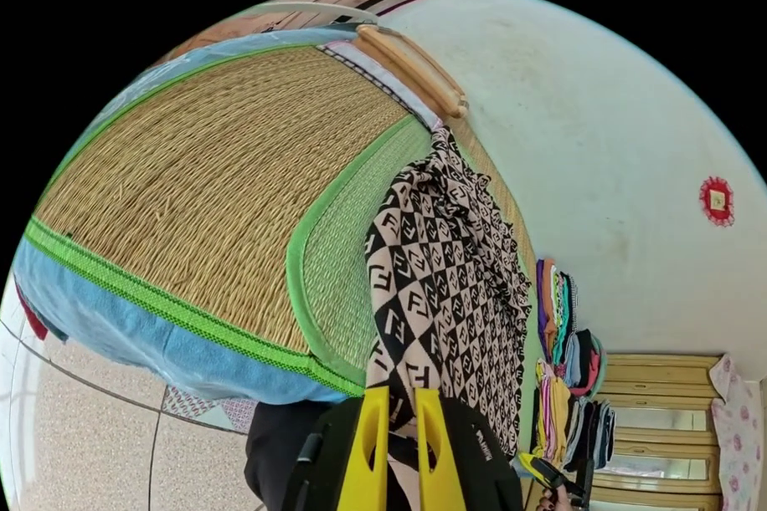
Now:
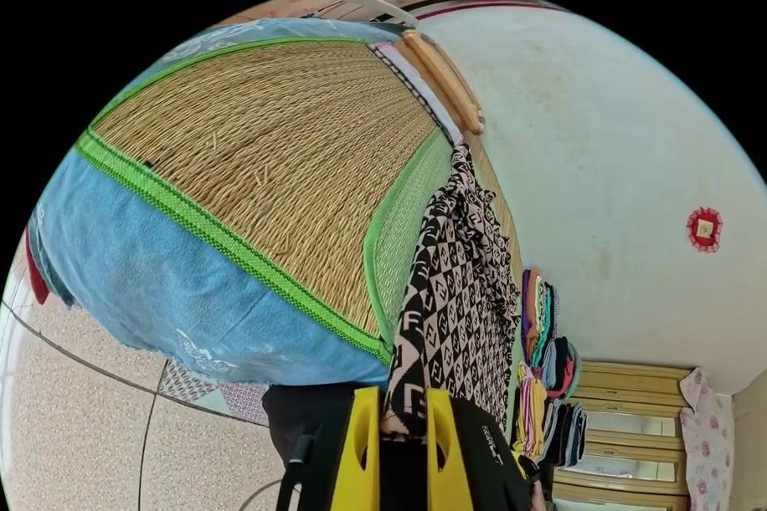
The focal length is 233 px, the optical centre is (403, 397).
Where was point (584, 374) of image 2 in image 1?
[611, 368]
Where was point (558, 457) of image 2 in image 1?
[585, 460]
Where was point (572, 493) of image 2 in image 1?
[602, 496]
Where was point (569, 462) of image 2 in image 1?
[598, 464]
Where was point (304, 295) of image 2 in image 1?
[206, 321]
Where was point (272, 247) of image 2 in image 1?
[170, 278]
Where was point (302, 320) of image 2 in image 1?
[214, 346]
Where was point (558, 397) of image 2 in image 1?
[583, 395]
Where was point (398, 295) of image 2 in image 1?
[338, 299]
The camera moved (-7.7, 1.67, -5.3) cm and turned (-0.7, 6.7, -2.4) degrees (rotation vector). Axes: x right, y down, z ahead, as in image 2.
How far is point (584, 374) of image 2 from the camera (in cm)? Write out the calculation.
Same point in image 1: (611, 368)
Lens distortion: too large to triangulate
Depth by eye: about 186.9 cm
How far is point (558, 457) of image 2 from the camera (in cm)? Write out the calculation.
Same point in image 1: (585, 460)
Lens distortion: too large to triangulate
Depth by eye: about 142.2 cm
